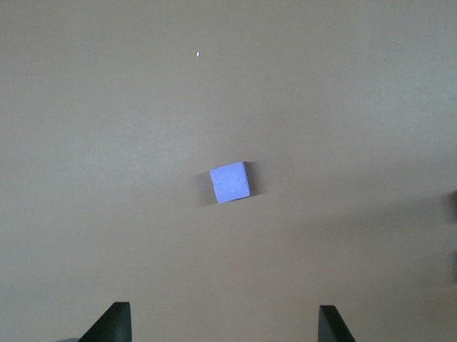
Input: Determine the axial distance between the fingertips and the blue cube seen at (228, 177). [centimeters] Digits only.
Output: 40.1
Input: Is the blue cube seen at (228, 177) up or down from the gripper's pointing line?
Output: up
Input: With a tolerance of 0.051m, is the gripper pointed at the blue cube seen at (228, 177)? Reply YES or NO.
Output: NO
